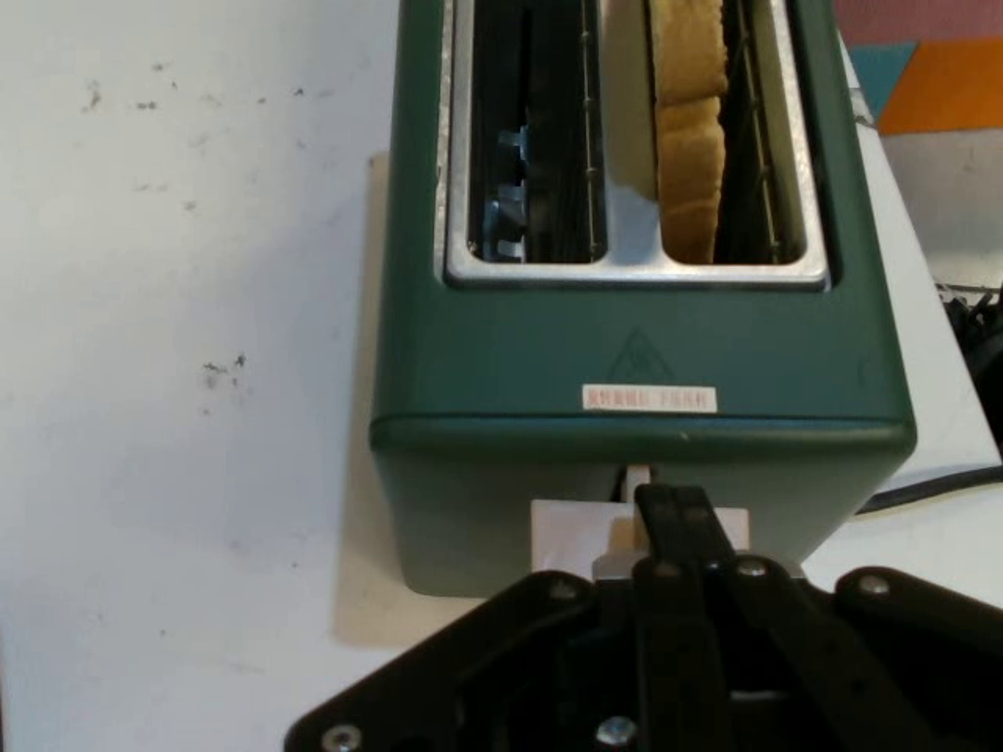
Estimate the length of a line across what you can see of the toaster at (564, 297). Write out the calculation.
True size ≈ 12.1 cm
Endpoints: (383, 297), (887, 297)
Size in pixels = 887 − 383 = 504 px
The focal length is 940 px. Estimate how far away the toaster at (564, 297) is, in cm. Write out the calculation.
Distance = focal length × true size ÷ size in pixels = 940 × 12.1 ÷ 504 = 22.6 cm
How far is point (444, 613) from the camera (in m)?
0.346
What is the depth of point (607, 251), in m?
0.228
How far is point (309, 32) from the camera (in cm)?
47.1
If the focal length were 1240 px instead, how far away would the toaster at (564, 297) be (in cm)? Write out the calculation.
Distance = focal length × true size ÷ size in pixels = 1240 × 12.1 ÷ 504 = 29.8 cm
